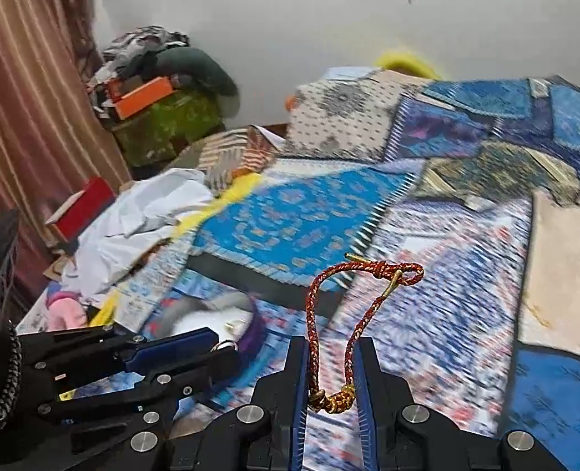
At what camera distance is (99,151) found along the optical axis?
1651mm

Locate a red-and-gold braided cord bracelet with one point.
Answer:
(337, 323)

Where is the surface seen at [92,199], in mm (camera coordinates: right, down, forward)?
(-751, -149, 1145)

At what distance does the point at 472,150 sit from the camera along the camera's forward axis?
46.0 centimetres

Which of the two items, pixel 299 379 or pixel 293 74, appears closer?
pixel 299 379

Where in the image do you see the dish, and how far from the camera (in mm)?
(213,318), 305 mm

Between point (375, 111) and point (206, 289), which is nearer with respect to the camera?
point (206, 289)

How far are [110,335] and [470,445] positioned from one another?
0.191 meters

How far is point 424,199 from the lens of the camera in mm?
372

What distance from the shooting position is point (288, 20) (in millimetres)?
1367

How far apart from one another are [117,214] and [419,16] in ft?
4.325

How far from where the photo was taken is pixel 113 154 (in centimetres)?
170.4

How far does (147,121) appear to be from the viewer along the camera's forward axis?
1505 millimetres

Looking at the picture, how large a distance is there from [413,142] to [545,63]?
100.9 cm

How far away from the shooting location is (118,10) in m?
1.625

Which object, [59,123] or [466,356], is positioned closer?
[466,356]

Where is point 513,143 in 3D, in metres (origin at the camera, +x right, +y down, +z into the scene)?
(0.341, -0.151, 0.439)

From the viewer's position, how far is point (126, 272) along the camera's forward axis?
738mm

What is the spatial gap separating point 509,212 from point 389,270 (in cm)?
18.9
